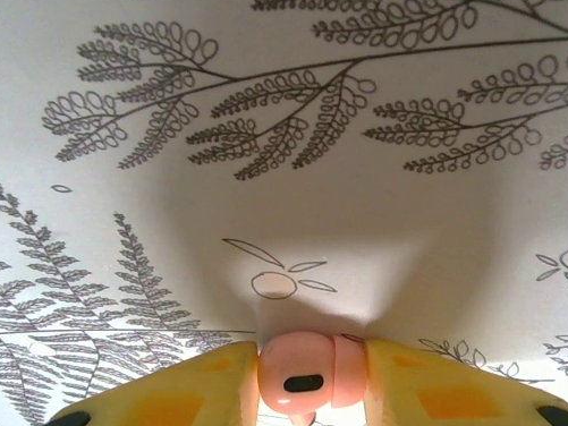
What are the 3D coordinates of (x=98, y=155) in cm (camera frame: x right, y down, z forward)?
(-2.9, -0.9, 7.1)

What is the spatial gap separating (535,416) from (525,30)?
0.051 metres

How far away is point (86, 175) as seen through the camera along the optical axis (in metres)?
0.074

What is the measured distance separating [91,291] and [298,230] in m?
0.049

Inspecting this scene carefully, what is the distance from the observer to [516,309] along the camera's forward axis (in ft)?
0.258

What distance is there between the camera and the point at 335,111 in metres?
0.059

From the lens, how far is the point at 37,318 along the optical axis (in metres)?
0.104

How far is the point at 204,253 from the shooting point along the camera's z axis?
81mm

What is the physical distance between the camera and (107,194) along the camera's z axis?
7.6cm

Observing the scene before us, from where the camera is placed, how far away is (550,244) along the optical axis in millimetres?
68

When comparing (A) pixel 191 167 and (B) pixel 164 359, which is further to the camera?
(B) pixel 164 359

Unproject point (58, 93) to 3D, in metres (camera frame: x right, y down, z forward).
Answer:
(-0.033, -0.017, 0.064)

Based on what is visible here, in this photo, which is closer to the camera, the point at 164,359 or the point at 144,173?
the point at 144,173

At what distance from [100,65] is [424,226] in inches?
2.09

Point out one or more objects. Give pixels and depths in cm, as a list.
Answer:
- tabletop (279, 44): 5.5 cm
- small coral-pink earbud (307, 373): 8.6 cm

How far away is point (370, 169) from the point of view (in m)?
0.064
